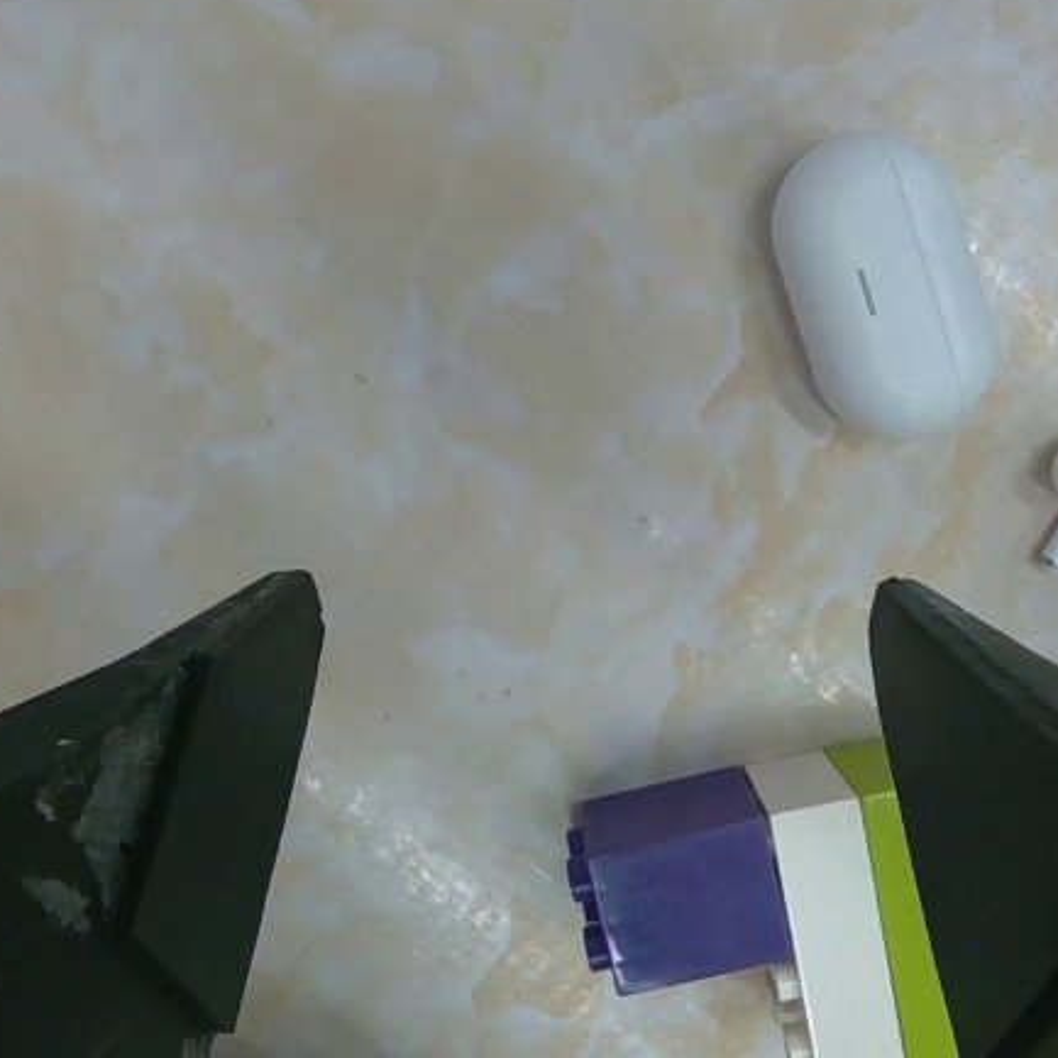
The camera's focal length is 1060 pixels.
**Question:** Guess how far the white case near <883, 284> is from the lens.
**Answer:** ~22 cm.

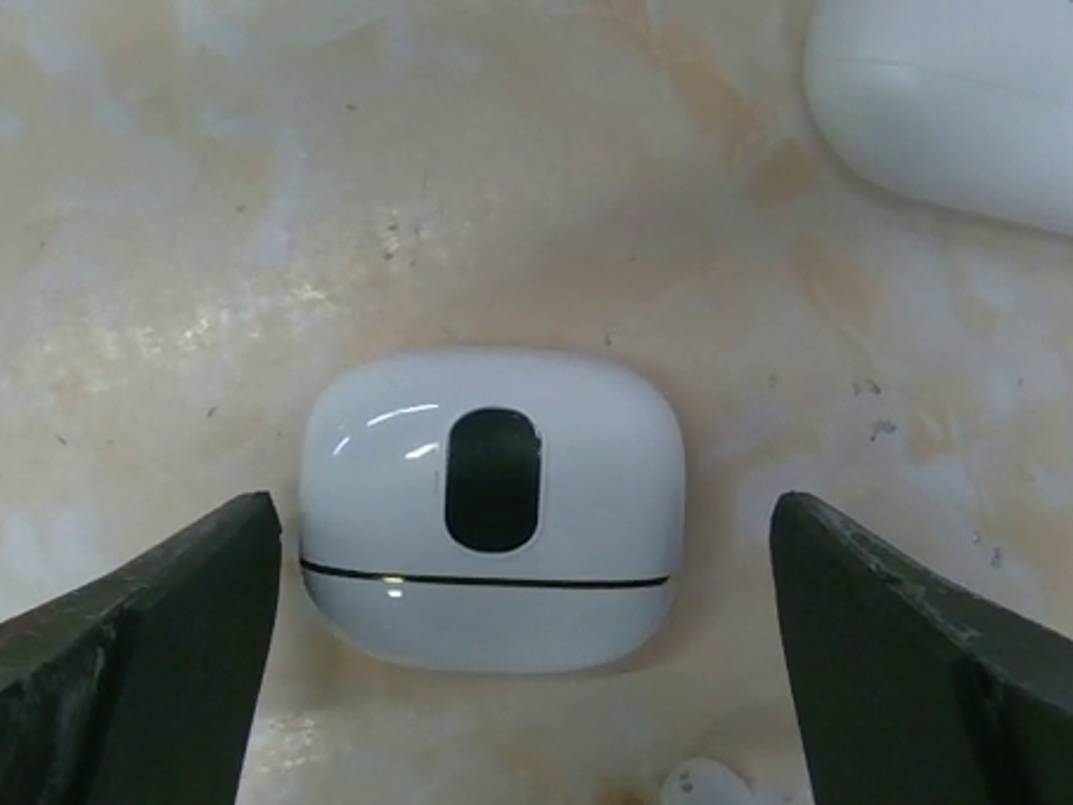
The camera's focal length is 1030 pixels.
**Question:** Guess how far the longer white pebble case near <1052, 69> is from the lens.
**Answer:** ~13 cm.

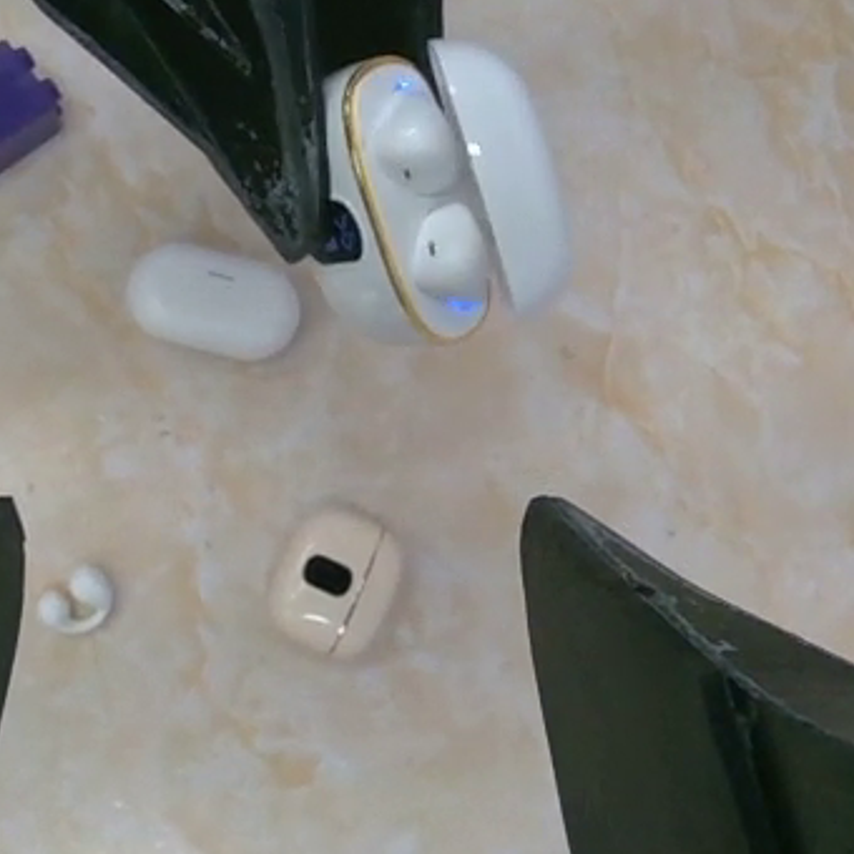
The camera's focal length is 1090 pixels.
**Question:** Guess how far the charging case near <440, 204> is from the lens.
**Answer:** ~19 cm.

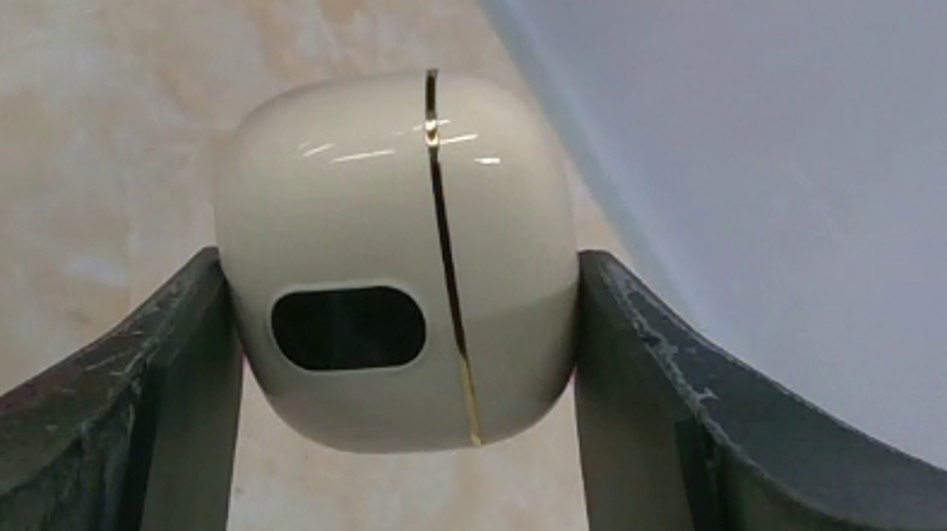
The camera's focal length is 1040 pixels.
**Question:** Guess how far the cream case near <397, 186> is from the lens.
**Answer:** ~12 cm.

